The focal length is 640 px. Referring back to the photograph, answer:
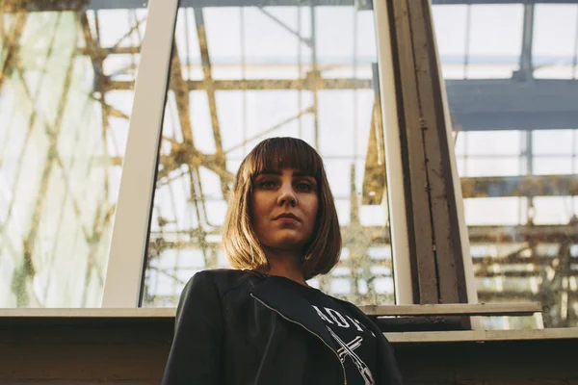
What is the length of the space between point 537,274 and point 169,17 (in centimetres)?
132

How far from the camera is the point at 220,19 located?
2053mm

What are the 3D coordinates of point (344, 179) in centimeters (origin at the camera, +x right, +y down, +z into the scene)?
(15, -4, 175)

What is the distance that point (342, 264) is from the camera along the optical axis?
1.64 m

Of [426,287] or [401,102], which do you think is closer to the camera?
[426,287]

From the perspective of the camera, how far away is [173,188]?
1.74 m

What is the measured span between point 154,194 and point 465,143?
87cm

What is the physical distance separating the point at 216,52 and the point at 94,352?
99 cm

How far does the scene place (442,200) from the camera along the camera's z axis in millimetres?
1644

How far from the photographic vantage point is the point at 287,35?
79.7 inches

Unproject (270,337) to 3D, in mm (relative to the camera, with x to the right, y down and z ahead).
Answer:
(-30, 228, 1007)

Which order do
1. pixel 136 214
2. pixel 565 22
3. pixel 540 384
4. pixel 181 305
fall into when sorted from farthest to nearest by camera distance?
pixel 565 22 → pixel 136 214 → pixel 540 384 → pixel 181 305

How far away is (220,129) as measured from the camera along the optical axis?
72.6 inches

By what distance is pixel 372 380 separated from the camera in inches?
42.8

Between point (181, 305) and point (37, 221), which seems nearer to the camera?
point (181, 305)

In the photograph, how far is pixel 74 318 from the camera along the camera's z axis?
1.38 meters

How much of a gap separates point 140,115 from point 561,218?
118 cm

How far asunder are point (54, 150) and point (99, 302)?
50 centimetres

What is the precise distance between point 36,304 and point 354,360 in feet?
2.98

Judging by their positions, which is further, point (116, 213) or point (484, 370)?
point (116, 213)

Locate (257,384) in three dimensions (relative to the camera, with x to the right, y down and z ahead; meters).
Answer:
(-0.05, 0.29, 0.95)

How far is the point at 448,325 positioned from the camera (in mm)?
1455

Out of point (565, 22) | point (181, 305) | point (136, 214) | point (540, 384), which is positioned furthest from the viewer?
point (565, 22)
